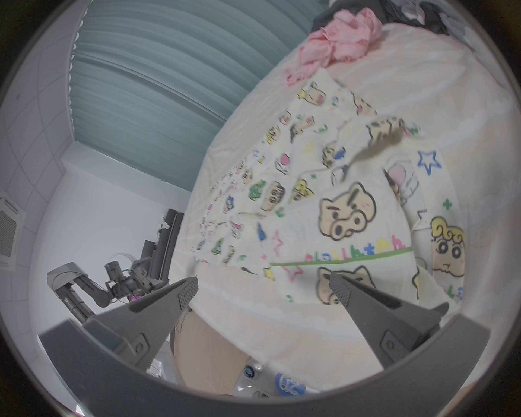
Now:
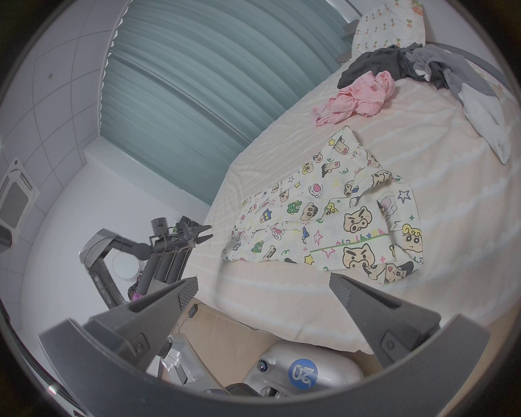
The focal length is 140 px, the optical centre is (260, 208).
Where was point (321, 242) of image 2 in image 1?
[282, 253]
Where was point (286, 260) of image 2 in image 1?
[243, 269]
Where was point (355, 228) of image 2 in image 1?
[340, 231]
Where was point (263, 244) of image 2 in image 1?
[223, 243]
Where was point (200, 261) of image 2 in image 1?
[179, 258]
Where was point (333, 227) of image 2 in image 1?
[299, 224]
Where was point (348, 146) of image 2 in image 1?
[324, 92]
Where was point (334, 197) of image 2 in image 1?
[307, 169]
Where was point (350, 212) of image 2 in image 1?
[331, 195]
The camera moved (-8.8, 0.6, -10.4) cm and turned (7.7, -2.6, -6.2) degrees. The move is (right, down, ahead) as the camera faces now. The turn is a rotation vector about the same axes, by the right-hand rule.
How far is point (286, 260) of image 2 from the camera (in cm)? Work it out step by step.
Same point in image 1: (243, 269)
Lens distortion: small
Corrected for the turn = (243, 269) rotated by (-7.7, 2.6, 6.2) degrees = (240, 290)
Parallax in x = 240 - 286 = -46 px
Pixels from centre = 240 - 260 = -20 px
Depth = (focal length × move right - pixels from centre × move ahead) / parallax = (140 × (-8.8) - (-20) × (-10.4)) / (-46) = (-1232 - 208) / (-46) = -1440 / (-46) = 31.3 cm
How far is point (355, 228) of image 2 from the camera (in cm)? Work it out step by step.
Same point in image 1: (340, 231)
Lens distortion: too large to triangulate
Depth ≈ 19.7 cm
